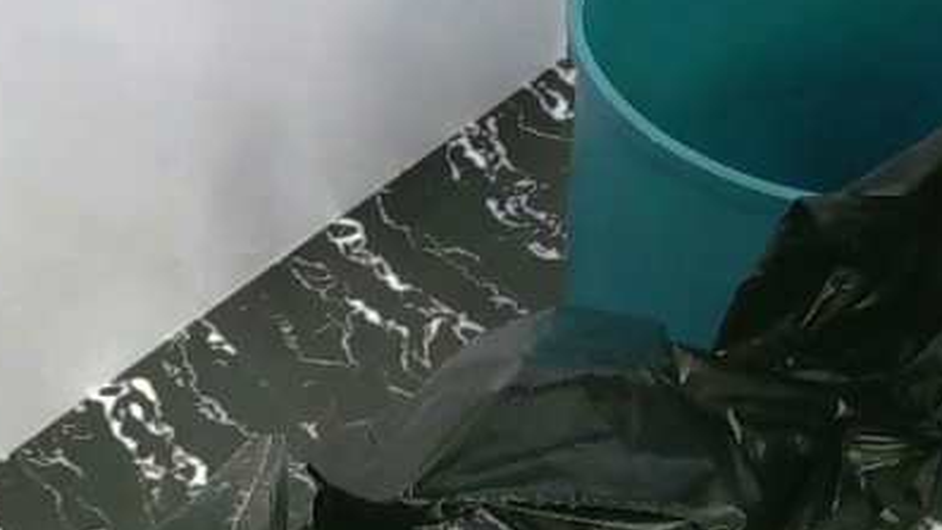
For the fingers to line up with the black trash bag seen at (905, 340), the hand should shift 14.1 cm to the right.
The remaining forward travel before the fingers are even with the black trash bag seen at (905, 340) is 6.9 cm.
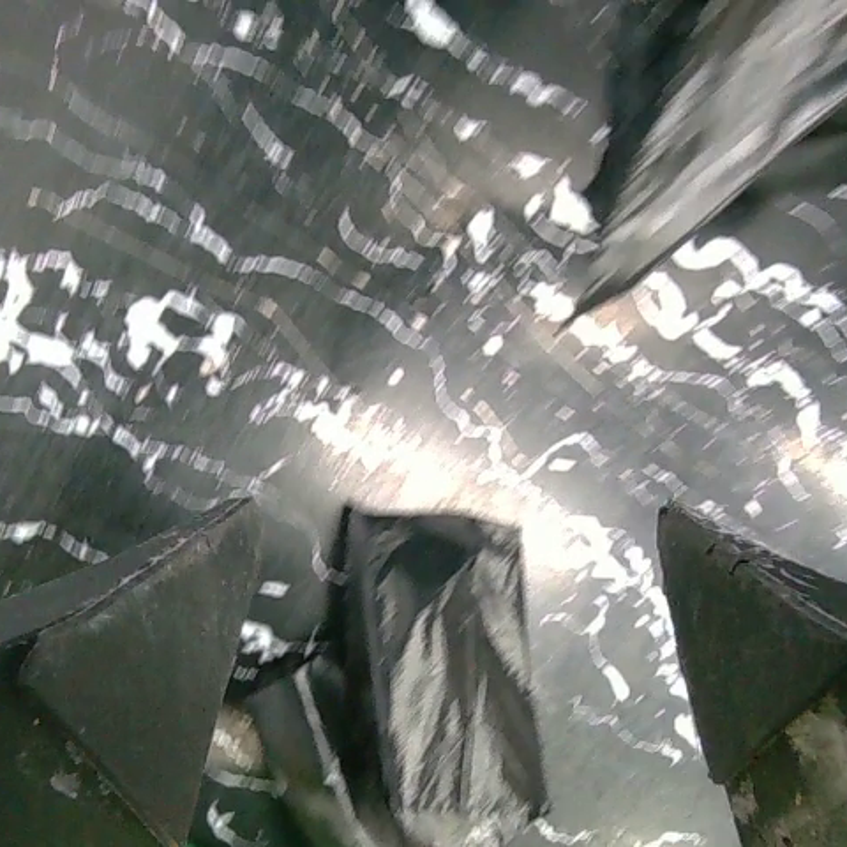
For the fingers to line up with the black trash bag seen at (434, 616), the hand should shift 1.0 cm to the left.
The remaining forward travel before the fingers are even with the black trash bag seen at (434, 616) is 4.0 cm.
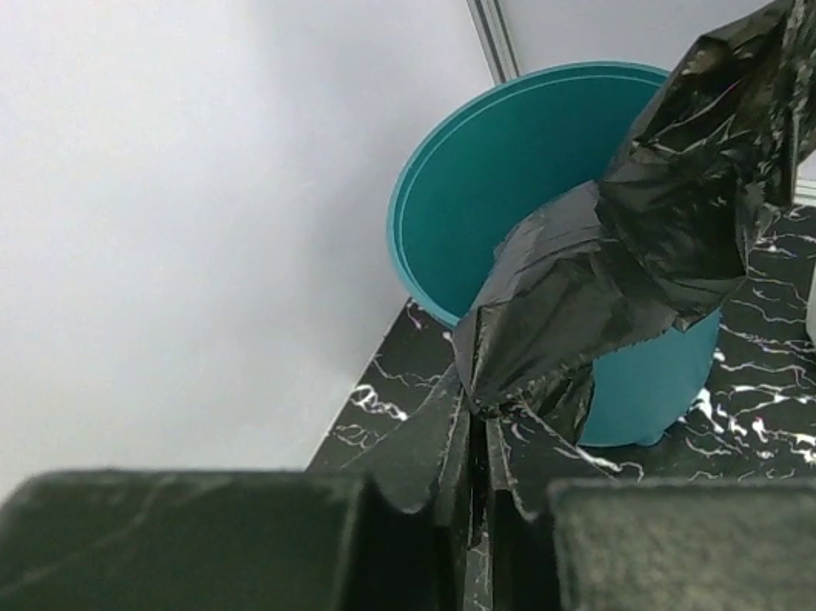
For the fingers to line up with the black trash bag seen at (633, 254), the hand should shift 3.7 cm to the right.
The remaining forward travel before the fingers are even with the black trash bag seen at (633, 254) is 1.7 cm.
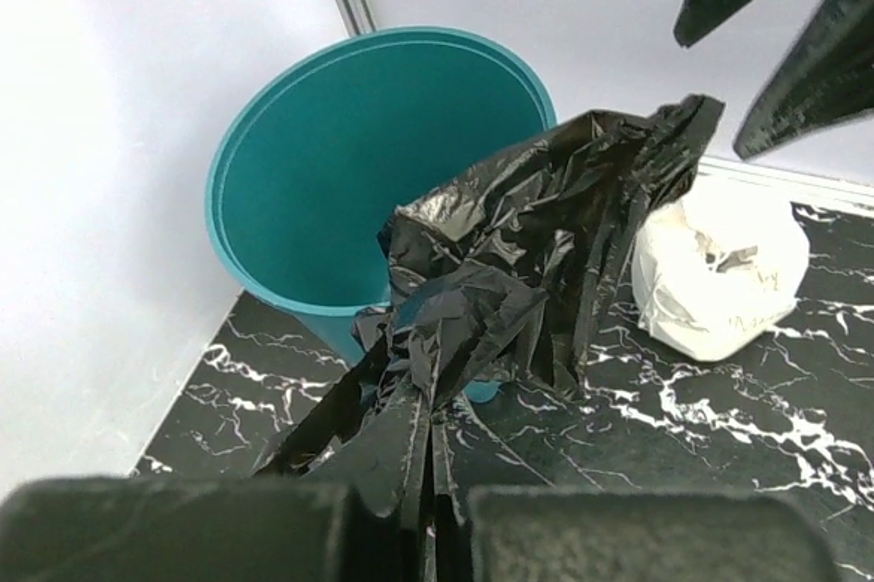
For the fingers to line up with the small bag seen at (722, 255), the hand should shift 24.5 cm to the right.
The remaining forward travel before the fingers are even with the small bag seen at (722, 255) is 27.5 cm.
